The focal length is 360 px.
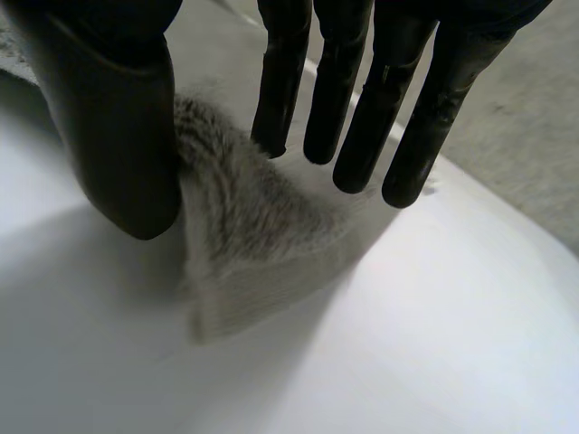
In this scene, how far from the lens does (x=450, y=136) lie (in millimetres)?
594

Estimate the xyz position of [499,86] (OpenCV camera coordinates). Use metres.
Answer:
(0.329, -0.197, 0.544)

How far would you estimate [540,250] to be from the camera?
459 millimetres

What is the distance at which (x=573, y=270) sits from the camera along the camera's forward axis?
455 millimetres

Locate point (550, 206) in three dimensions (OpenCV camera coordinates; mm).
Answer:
(429, -12, 574)

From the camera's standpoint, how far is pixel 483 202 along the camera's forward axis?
0.521 meters

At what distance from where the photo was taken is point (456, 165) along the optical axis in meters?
0.605

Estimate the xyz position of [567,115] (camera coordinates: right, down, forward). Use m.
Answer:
(0.418, -0.147, 0.525)

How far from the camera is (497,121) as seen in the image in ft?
1.842

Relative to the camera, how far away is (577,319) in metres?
0.338

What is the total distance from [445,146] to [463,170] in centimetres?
5.1

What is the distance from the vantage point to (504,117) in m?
0.556

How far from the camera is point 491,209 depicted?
516mm
